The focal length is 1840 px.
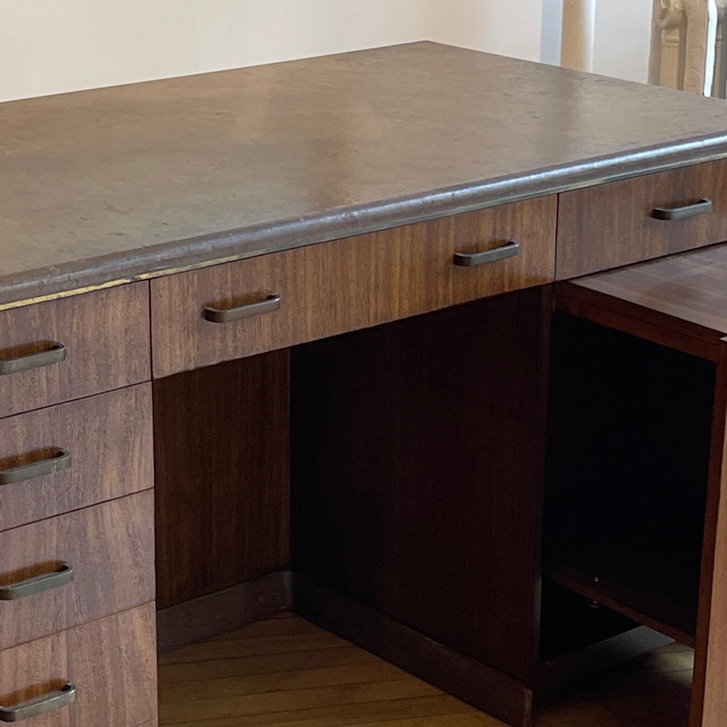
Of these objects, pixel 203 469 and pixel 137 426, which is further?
pixel 203 469

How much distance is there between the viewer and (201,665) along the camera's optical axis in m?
2.75

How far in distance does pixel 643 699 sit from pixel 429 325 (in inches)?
24.8

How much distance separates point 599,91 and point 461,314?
451 mm

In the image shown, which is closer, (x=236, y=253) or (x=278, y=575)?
(x=236, y=253)

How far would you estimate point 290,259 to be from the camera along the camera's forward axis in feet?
6.67

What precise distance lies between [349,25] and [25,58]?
2.32ft

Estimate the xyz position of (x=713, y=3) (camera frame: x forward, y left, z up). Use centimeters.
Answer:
(375, -70, 73)

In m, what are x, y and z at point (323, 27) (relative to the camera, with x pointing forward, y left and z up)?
(3.95, 0.09, 0.72)

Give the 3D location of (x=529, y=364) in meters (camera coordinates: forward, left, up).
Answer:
(2.42, -0.22, 0.00)

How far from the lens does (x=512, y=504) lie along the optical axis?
2.50 meters

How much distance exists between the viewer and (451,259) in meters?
2.19

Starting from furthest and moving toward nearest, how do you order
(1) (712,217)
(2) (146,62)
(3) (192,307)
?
(2) (146,62) → (1) (712,217) → (3) (192,307)

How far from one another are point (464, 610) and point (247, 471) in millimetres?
414

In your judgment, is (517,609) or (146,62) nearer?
(517,609)

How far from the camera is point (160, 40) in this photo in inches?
151

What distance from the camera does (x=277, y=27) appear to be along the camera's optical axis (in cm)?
391

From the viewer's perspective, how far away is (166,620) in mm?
2785

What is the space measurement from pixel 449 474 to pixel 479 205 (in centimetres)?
52

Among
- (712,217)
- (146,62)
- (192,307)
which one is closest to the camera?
(192,307)

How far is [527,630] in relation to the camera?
8.33ft

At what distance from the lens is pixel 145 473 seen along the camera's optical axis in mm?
2006

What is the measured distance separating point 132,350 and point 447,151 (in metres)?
0.61
